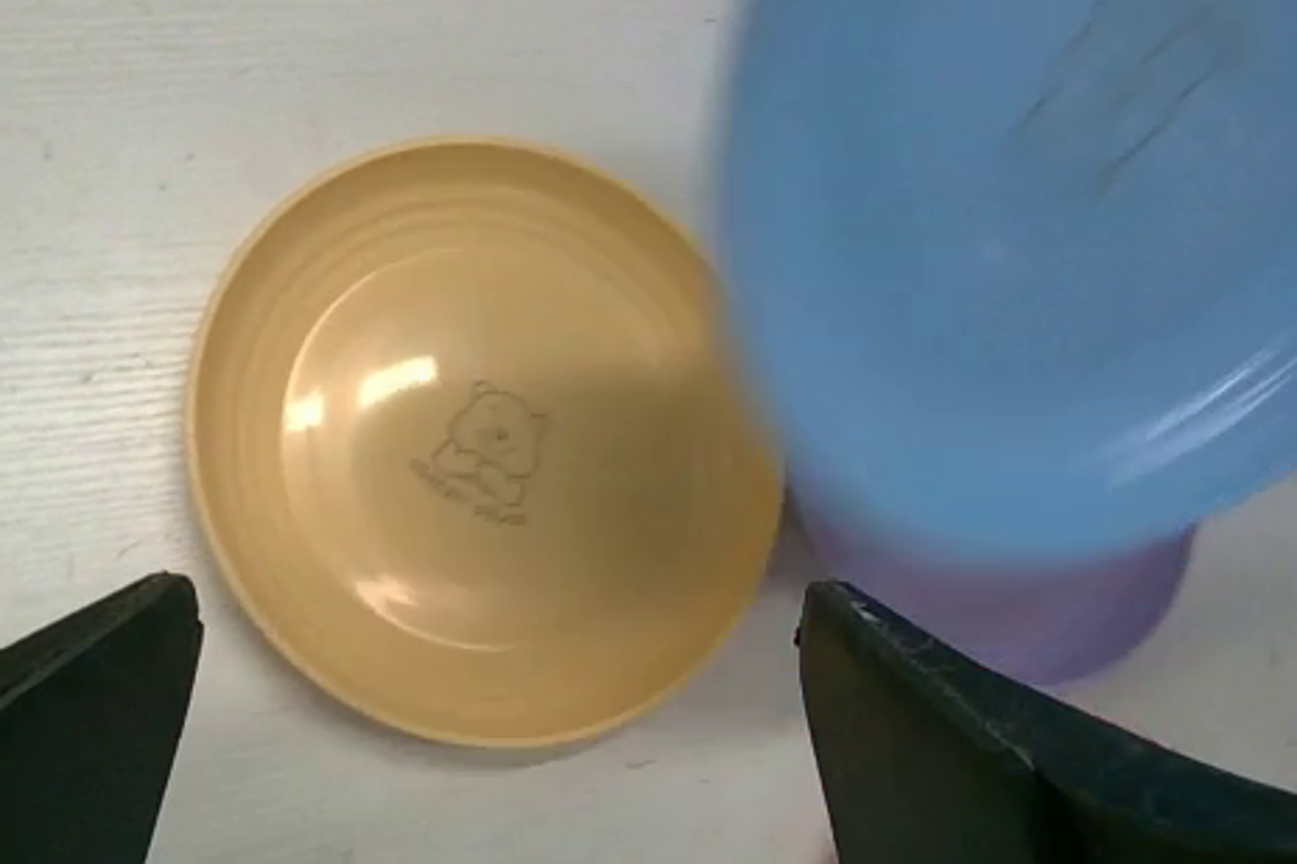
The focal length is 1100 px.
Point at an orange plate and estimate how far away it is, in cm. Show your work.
Pixel: (487, 482)
Edge pixels: (372, 158), (576, 738)
Size in pixels = sqrt((576 - 372)^2 + (738 - 158)^2) = 615 px
Physical size ≈ 19.8 cm
Distance from the camera = focal length * physical size / size in pixels = 1100 * 19.8 / 615 = 35.4 cm
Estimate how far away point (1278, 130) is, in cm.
24.0
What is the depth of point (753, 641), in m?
0.393
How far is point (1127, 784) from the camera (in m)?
0.078
